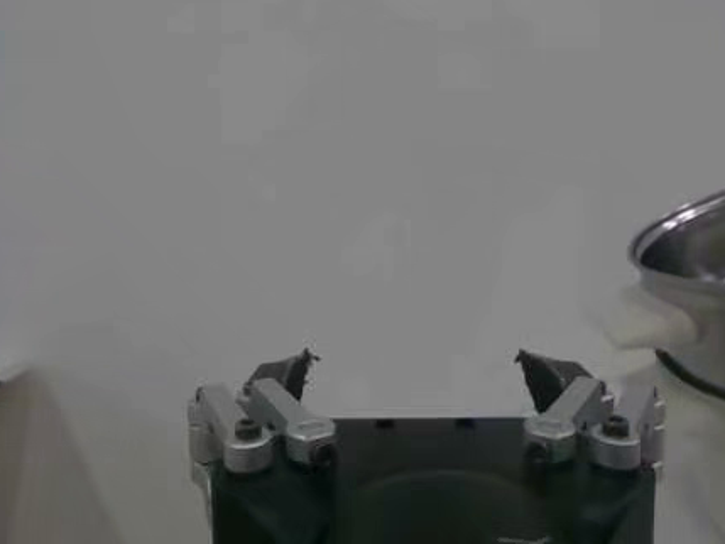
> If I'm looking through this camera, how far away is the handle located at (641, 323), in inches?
~13.1in
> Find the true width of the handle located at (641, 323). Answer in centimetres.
~4.6cm
